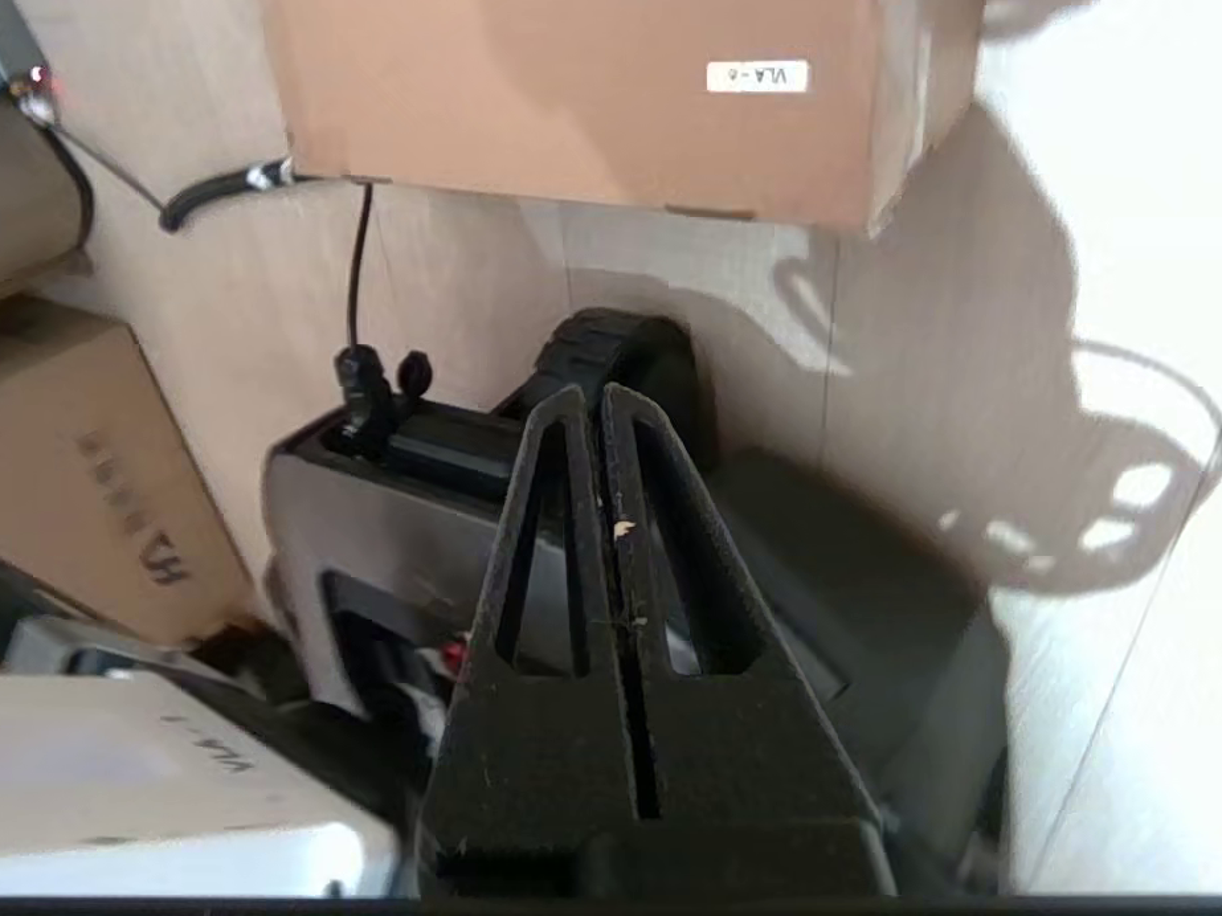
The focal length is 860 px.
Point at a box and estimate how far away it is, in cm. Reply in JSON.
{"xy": [728, 90], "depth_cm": 33.1}
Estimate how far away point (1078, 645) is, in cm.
53.5
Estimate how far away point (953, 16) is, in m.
0.358
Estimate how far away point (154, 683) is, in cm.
42.8
